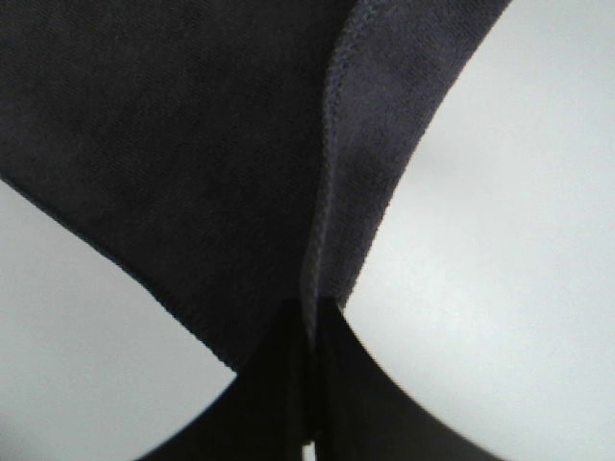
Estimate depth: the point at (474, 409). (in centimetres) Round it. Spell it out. twenty-five centimetres
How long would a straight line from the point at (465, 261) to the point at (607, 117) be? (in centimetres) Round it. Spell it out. nine centimetres
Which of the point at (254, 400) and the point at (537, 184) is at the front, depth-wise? the point at (254, 400)
